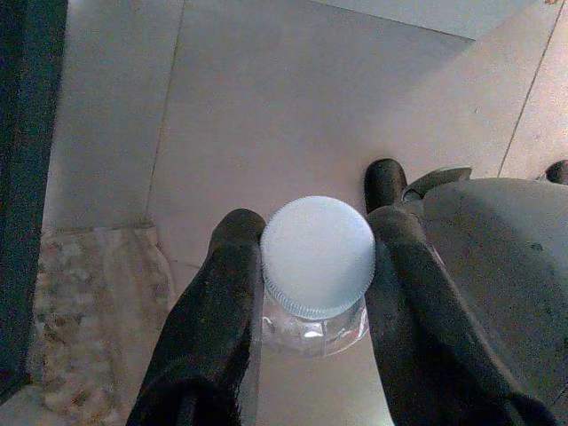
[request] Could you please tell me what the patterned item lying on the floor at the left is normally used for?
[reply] It looks like a mat, which is normally used for covering part of the floor and wiping feet.
[request] closer to camera: the spot at column 363, row 145 or the white ribbed cap seen at column 317, row 257?
[reply] the white ribbed cap seen at column 317, row 257
[request] The spot at column 143, row 241 — depth?
[reply] about 25.2 inches
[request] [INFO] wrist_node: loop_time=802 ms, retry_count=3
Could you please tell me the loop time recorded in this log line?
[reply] The recorded loop time is 802 ms.
[request] How far is the spot at column 45, row 196 located from the white ribbed cap seen at column 317, row 257?
[reply] about 27.6 inches
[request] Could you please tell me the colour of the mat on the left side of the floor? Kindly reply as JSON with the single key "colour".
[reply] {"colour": "beige"}
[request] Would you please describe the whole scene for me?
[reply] The view looks down past two dark gripper fingers, which hold a clear container with a round top. Below is a pale tiled floor with a patterned mat on the left. A large grey object with a curved edge is on the right, and a dark vertical surface runs along the left edge.
